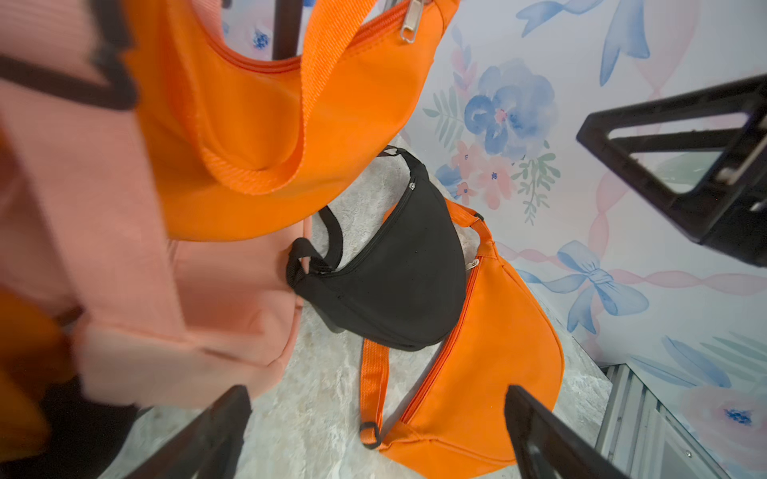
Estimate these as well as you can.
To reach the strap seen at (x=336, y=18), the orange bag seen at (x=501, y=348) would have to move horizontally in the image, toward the left.
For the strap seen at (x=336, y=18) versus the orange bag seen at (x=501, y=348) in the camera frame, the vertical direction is up.
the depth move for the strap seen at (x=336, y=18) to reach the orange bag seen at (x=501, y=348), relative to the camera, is farther
